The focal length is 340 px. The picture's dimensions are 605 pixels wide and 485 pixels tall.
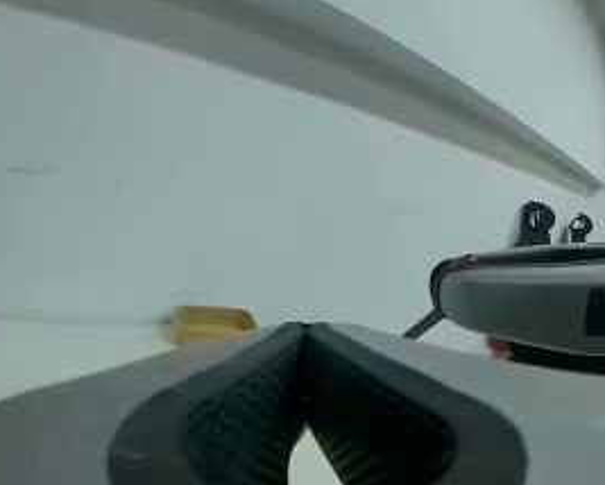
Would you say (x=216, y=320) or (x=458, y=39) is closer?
(x=216, y=320)

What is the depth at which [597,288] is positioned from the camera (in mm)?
105

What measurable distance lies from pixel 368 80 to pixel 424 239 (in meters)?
0.618

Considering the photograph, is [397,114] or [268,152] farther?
[397,114]

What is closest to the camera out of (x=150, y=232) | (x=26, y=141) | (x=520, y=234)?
(x=26, y=141)

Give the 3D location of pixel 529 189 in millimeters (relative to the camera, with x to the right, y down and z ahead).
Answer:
(1350, -262, 1812)

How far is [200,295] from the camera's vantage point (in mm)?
777

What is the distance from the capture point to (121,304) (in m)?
0.680

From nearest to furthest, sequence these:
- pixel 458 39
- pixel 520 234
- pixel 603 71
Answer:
pixel 458 39 < pixel 520 234 < pixel 603 71

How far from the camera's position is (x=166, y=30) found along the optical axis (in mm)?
586

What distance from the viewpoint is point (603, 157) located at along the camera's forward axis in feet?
8.835

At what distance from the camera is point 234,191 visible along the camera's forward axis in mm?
764

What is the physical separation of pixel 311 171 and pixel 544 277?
785 millimetres

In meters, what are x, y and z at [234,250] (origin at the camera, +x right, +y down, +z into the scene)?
(-0.158, 0.021, 0.801)

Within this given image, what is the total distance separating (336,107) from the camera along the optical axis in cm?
87.8

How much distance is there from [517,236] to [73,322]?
6.736ft

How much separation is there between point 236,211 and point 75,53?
18.80 inches

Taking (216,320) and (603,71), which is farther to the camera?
(603,71)

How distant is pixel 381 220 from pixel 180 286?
63.6 centimetres

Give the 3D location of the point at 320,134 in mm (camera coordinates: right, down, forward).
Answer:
(49, -282, 865)

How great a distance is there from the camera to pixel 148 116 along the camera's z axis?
617 mm

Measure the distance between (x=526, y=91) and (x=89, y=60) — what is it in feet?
5.432

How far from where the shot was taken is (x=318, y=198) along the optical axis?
908mm
